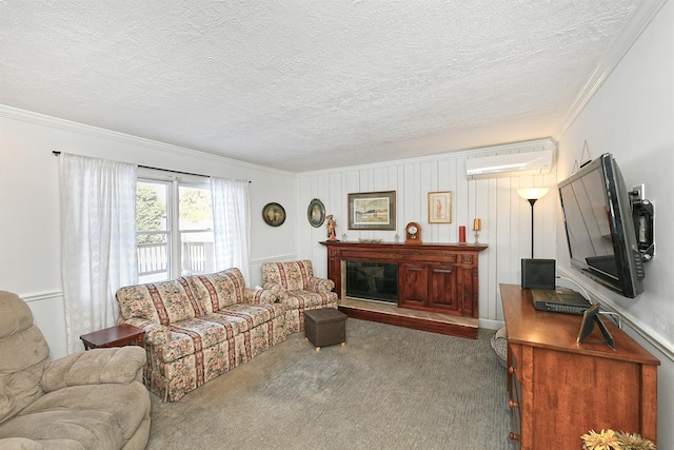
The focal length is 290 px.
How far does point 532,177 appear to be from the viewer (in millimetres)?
3572

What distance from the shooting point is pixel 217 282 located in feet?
11.7

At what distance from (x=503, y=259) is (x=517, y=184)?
990 millimetres

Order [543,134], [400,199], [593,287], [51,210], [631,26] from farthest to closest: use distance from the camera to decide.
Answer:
[400,199], [543,134], [51,210], [593,287], [631,26]

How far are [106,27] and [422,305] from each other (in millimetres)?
4208

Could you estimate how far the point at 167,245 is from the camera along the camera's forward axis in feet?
11.8

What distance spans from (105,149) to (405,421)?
374 cm

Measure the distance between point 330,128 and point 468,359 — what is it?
9.30ft

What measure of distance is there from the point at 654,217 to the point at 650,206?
0.17ft

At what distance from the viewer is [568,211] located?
6.92ft

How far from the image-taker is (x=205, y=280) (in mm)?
3496

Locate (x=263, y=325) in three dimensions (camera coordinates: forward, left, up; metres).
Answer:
(3.35, 0.86, -1.17)

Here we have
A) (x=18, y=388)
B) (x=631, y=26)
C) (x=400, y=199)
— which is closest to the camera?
(x=631, y=26)

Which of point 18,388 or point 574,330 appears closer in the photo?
point 574,330

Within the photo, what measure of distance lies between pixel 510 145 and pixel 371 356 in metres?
3.10

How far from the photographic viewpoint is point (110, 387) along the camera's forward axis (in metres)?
1.82

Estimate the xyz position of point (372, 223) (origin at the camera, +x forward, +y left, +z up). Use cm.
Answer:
(477, -59, 2)

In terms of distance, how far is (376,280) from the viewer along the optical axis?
15.3 feet

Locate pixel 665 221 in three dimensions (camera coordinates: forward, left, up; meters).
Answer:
(1.18, -1.35, 0.01)

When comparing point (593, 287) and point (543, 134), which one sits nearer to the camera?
point (593, 287)

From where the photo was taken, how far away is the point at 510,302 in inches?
80.9

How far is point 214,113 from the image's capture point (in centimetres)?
244

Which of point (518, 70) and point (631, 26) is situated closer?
point (631, 26)
